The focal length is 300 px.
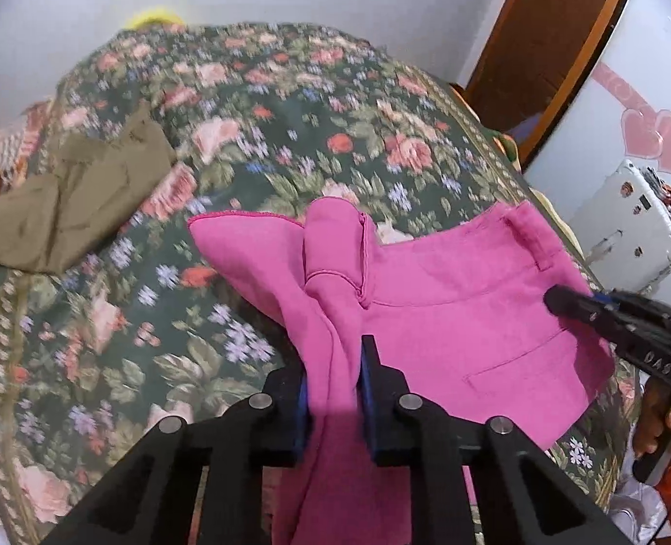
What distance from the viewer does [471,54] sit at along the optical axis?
1.668 metres

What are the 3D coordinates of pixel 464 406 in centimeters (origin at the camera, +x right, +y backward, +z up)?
(6.3, -12.5, -6.6)

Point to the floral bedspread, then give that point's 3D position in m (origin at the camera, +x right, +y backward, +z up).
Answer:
[295,118], at (-0.043, -0.285, 0.163)

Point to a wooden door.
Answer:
(546,40)

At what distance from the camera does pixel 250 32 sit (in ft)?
1.555

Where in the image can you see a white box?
[624, 229]

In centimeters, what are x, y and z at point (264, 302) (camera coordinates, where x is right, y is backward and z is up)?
(-3.1, -12.8, -1.3)

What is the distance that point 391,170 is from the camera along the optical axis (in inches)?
11.43

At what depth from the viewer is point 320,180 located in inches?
10.36

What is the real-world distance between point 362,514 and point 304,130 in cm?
31.5

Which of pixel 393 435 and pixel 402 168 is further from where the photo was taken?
pixel 402 168

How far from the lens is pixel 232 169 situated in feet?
0.747

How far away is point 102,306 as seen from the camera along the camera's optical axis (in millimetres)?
174

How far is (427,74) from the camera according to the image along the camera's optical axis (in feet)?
1.484

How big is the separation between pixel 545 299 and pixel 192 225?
0.722 feet

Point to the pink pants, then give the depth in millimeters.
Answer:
(431, 326), 150 millimeters

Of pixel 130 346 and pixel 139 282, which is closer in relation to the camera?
pixel 130 346

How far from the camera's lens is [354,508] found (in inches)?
3.07

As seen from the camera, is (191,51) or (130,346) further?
(191,51)

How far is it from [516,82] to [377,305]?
2.237 metres
